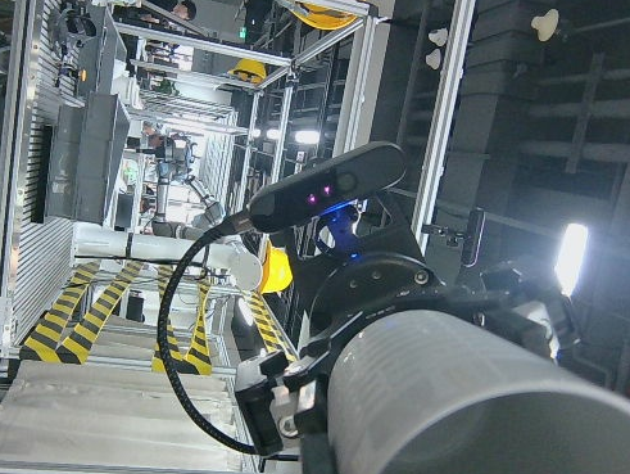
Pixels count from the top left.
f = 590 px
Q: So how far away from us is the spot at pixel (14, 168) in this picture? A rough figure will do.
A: 162 centimetres
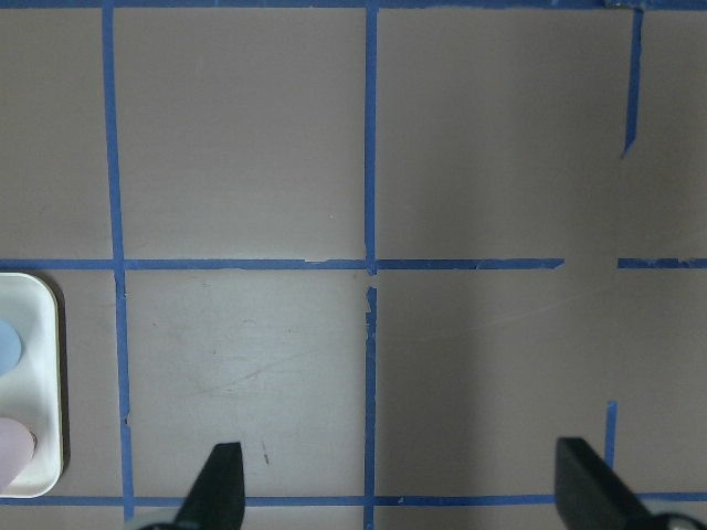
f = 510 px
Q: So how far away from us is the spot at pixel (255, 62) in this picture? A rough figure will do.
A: 47 centimetres
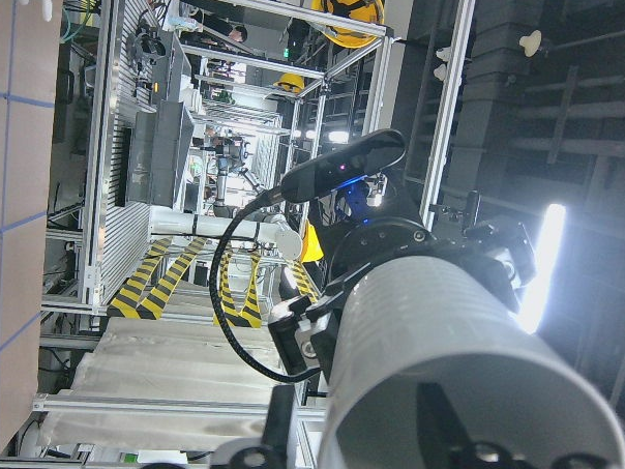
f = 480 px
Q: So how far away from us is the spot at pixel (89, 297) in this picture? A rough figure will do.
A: 181 centimetres
